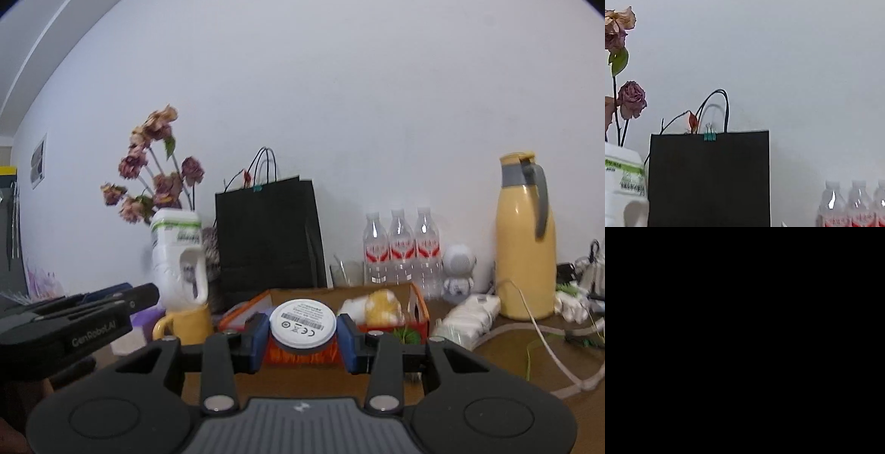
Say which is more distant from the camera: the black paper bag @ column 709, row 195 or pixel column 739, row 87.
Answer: pixel column 739, row 87
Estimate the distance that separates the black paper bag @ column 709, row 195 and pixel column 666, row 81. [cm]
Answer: 31.7
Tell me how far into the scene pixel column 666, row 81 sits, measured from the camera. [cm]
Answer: 75.7
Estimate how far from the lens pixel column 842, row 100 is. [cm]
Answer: 72.1
